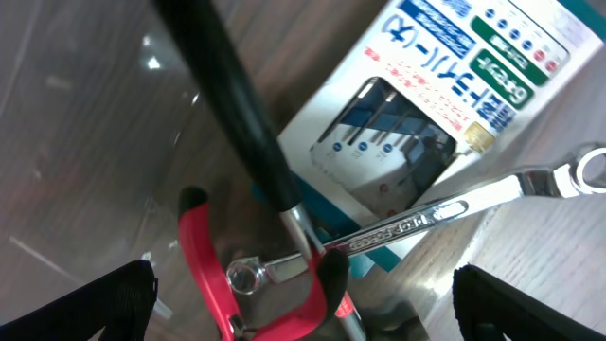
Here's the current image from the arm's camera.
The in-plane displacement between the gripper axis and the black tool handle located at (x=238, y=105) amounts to 2.1 cm to the left and 4.8 cm up.
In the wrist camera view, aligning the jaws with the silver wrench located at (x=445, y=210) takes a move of 5.5 cm to the right and 0.6 cm up.
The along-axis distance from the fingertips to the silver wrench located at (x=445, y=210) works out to 3.0 cm.
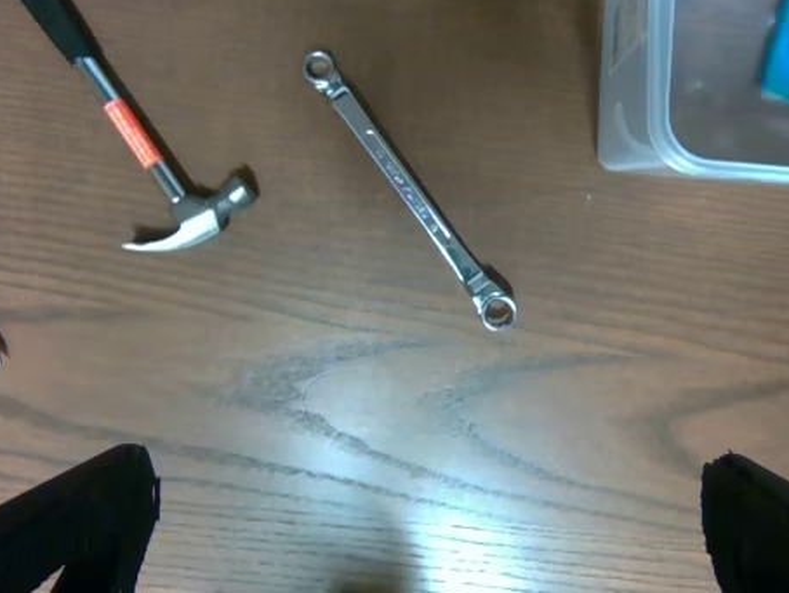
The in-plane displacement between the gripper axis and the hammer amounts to 14.4 cm to the left and 1.7 cm up.
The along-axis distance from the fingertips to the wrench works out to 20.4 cm.
